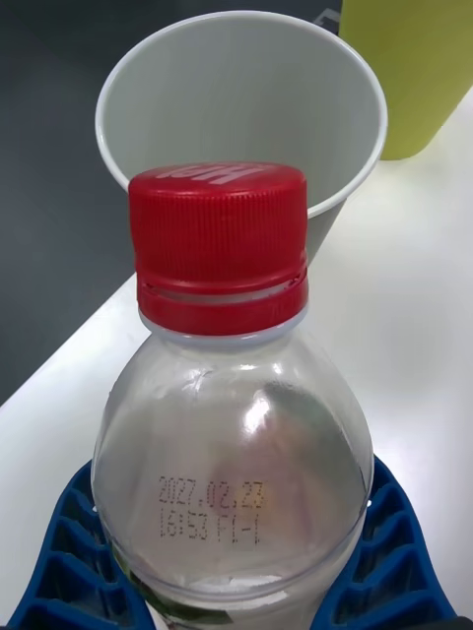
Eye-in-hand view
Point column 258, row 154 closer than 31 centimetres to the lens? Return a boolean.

false

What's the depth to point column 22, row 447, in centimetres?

42.1

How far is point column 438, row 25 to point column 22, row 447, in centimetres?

59.4

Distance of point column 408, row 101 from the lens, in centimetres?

44.6

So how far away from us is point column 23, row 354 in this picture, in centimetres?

46.9

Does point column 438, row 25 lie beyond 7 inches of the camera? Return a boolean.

true

